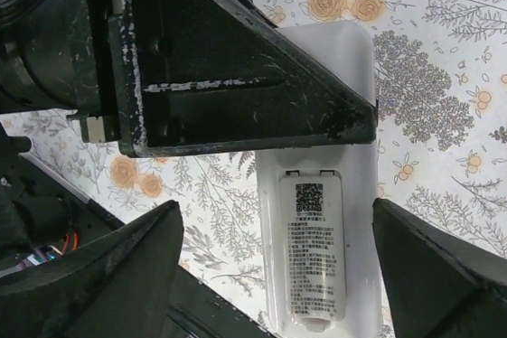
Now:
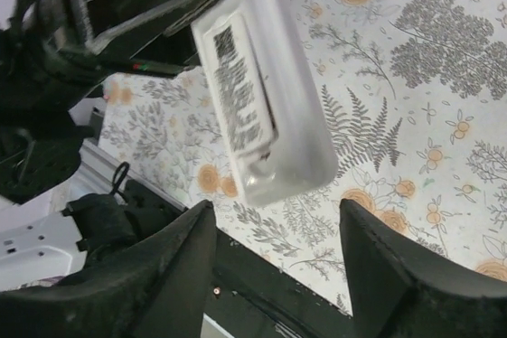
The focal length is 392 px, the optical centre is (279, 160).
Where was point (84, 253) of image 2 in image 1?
out of view
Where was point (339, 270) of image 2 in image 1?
[264, 288]
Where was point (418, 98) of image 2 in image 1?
hidden
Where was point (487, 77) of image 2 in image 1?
[437, 127]
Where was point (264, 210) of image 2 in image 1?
[189, 217]
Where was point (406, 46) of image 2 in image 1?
hidden
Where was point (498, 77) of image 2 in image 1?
[447, 130]
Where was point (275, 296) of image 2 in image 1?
[190, 307]
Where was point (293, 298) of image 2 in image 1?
[210, 311]
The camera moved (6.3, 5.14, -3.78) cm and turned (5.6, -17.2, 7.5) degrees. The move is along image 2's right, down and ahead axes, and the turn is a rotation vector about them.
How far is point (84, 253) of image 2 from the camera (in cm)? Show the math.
In image 1: out of view, so can't triangulate
Depth by eye ≈ 44.1 cm
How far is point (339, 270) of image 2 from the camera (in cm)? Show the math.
In image 1: (264, 288)
Lens distortion: small
With the camera's turn undone = (264, 288) rotated by (-5.6, 17.2, -7.5) degrees = (407, 331)
Shift in x = 407 - 339 = 68 px
Pixels from centre = 407 - 279 = 128 px
Depth = (focal length * move right - pixels from centre * move ahead) / shift = (392 * 6.3 - 128 * (-3.78)) / 68 = (2469.6 - (-483.84)) / 68 = 2953.44 / 68 = 43.4 cm
